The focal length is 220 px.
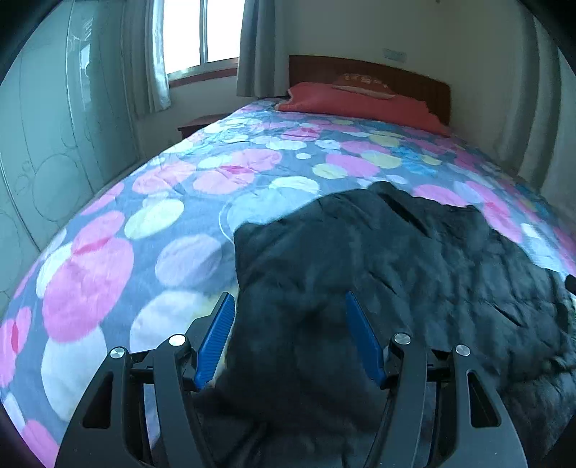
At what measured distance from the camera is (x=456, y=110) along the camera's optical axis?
3.273 feet

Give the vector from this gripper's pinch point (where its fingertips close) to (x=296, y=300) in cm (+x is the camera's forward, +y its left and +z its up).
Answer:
(2.3, -0.4, -0.7)

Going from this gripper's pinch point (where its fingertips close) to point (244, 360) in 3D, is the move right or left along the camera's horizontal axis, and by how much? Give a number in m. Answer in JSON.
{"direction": "left", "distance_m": 0.028}

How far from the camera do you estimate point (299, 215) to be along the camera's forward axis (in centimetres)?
22.2

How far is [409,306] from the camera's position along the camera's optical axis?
15.4 cm

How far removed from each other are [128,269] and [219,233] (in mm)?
122

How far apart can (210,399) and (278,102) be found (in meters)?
1.44

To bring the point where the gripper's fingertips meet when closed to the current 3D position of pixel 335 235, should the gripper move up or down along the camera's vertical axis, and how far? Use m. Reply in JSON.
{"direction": "up", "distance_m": 0.039}

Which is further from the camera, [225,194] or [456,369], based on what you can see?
[225,194]

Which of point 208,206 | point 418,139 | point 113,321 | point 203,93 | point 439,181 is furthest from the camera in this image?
point 203,93

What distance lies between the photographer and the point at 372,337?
0.255ft

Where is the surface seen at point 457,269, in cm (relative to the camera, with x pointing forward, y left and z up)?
(17.9, -17.1, -2.9)

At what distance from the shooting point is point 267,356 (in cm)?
12.1

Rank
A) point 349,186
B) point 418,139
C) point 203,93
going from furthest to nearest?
point 203,93 > point 418,139 > point 349,186

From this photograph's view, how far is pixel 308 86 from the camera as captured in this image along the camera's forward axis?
1.15 meters

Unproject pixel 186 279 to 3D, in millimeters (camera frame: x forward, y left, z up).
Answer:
(199, 103, -38)

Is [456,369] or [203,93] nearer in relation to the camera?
[456,369]

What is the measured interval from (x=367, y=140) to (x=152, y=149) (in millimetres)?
2173

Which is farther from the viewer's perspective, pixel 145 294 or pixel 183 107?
pixel 183 107

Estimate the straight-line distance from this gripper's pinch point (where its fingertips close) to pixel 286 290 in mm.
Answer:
29

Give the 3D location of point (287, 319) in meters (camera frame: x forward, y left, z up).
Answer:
(0.141, 0.002, -0.053)

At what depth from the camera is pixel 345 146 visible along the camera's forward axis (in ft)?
1.72

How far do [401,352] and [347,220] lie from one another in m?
0.16

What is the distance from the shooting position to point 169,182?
0.37 metres

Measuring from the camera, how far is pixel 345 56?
111.1cm

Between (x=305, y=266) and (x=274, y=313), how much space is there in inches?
1.92

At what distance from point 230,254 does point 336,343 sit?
145 mm
